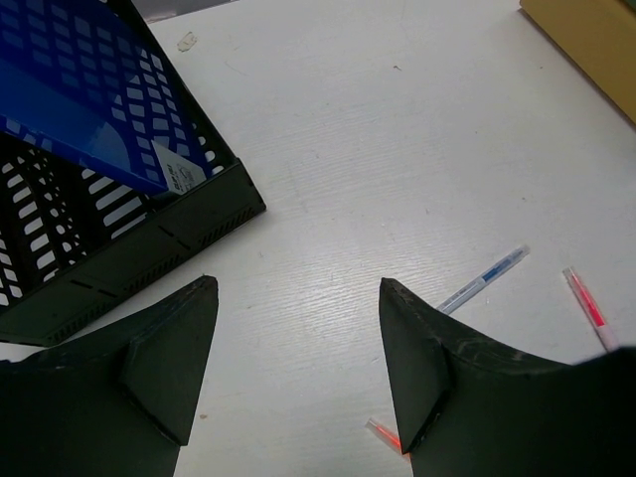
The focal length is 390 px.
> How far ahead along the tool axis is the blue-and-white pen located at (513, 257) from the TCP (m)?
about 0.130 m
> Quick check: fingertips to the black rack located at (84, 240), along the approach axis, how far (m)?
about 0.174 m
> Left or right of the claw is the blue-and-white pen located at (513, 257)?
right
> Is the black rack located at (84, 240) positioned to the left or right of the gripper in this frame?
left
